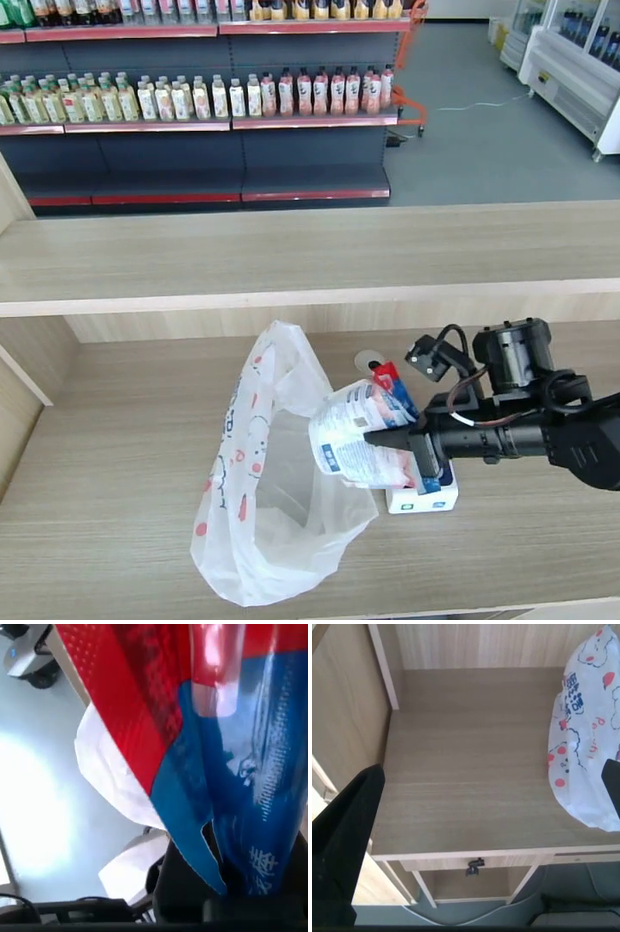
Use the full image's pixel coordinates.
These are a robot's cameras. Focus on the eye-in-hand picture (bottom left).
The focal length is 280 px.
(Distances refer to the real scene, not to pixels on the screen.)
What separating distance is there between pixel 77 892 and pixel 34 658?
1.259 meters

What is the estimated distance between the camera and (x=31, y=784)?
6.036 ft

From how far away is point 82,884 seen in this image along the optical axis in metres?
1.486

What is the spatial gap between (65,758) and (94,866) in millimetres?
635

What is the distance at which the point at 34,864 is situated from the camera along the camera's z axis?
67.22 inches

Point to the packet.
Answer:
(252, 752)

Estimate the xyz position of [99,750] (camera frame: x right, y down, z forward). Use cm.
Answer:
(-4.8, -2.5, 27.2)

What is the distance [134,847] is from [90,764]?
79.6 centimetres

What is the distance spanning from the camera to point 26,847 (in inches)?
69.56

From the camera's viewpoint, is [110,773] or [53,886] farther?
[53,886]

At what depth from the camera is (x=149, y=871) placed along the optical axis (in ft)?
3.073

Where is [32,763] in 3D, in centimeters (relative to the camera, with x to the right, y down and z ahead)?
(-73.5, -9.4, 186.9)

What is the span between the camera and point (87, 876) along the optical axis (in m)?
1.474

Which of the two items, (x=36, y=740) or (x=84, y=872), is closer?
(x=84, y=872)

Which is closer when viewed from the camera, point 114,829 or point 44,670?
point 114,829

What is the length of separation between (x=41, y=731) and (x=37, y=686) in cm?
27.1

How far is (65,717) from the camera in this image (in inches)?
69.26

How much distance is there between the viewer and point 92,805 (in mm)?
1527
